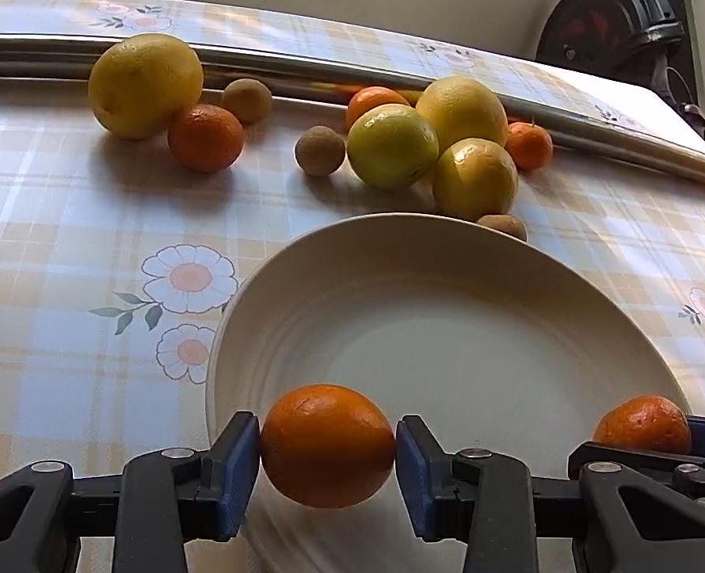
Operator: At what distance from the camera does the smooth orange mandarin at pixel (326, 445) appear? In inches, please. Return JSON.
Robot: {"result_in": 5.5}
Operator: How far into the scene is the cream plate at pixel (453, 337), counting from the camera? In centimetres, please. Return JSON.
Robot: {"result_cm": 25.1}
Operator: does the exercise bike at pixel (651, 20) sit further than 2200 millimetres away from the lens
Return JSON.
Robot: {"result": false}
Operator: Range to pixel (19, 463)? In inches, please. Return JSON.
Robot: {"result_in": 6.4}
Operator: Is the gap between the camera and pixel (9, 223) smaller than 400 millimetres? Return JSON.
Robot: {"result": true}
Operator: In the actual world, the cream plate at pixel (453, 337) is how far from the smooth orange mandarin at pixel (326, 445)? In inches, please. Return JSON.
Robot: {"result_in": 4.8}
